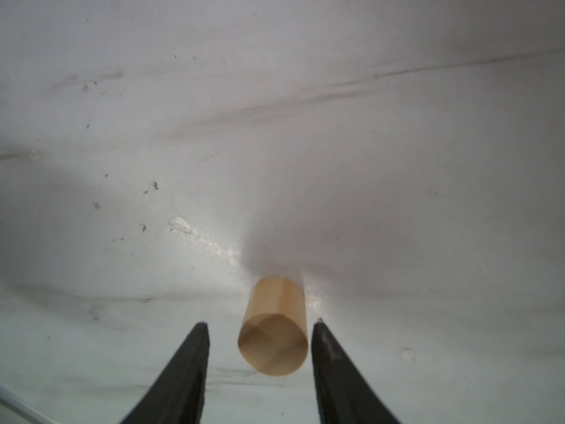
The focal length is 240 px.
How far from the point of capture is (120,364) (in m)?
0.150

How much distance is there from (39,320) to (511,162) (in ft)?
0.914

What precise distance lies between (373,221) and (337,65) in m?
0.069

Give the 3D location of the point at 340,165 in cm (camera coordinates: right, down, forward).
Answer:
(2.7, -2.1, 11.5)

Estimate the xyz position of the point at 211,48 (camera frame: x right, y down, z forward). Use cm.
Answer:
(-3.4, -7.2, 10.6)

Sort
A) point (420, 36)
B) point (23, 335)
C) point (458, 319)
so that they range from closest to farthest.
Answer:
1. point (420, 36)
2. point (458, 319)
3. point (23, 335)

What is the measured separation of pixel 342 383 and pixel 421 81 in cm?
11.2

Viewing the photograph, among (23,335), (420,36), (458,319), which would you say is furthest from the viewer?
(23,335)

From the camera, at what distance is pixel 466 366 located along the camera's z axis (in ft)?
0.444

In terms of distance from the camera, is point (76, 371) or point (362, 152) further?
point (76, 371)

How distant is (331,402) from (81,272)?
0.152 metres

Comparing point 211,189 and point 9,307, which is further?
point 9,307

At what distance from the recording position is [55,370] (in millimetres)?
155

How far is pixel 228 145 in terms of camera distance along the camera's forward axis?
115mm

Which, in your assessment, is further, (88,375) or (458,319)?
(88,375)

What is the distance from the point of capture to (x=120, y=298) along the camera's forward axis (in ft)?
0.455

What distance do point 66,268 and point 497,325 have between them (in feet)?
0.785

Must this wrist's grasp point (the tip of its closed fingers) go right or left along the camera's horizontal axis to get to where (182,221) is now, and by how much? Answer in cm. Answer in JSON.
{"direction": "left", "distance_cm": 4.4}

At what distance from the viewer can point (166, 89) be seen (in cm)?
11.0

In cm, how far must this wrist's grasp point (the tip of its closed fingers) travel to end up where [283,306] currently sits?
1.7

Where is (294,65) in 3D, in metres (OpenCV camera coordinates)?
(0.005, -0.062, 0.106)

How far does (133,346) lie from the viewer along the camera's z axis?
0.146 metres

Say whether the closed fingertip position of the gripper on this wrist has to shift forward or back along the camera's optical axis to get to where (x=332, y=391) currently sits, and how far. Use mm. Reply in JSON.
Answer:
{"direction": "back", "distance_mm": 21}

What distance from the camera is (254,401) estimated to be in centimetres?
15.0

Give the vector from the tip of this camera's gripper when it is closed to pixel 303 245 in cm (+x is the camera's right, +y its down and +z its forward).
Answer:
(2.1, -3.0, 2.9)

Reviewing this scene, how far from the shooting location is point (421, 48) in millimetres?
103

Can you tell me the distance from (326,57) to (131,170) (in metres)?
0.111
